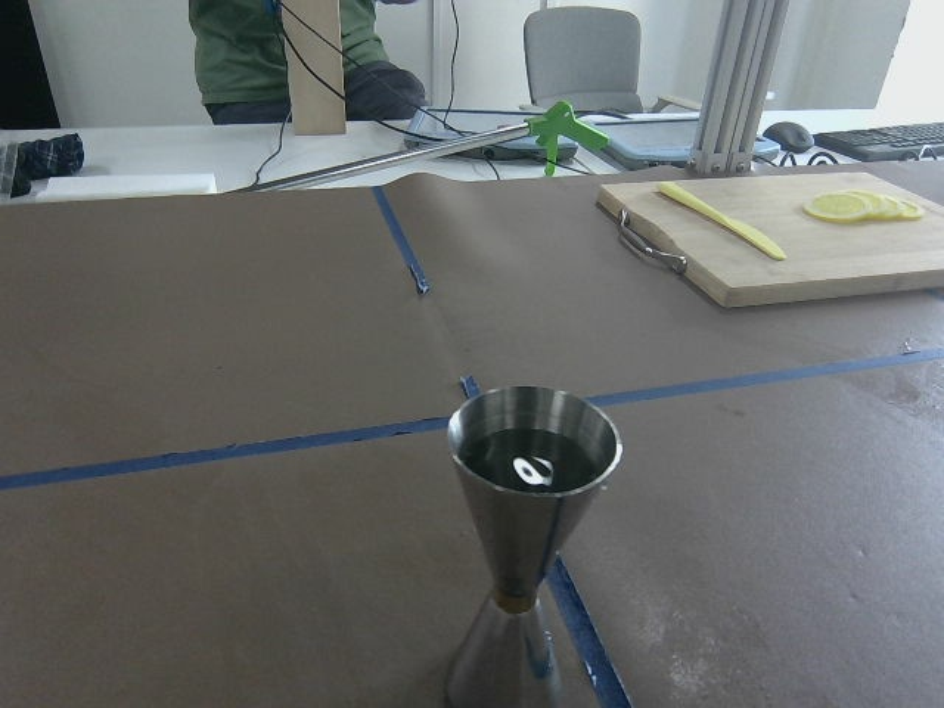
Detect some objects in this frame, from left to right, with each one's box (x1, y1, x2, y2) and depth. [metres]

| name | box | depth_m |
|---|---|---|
| silver metal jigger | [445, 386, 622, 708] | 0.198 |
| gray office chair | [524, 7, 698, 114] | 2.137 |
| green plastic clamp | [525, 102, 609, 176] | 1.020 |
| wooden cutting board | [597, 173, 944, 307] | 0.549 |
| yellow plastic knife | [658, 181, 786, 261] | 0.581 |
| black computer mouse | [763, 121, 814, 153] | 1.283 |
| lemon slice | [802, 192, 872, 223] | 0.639 |
| black keyboard | [814, 122, 944, 162] | 1.308 |
| lemon slice | [897, 198, 925, 220] | 0.649 |

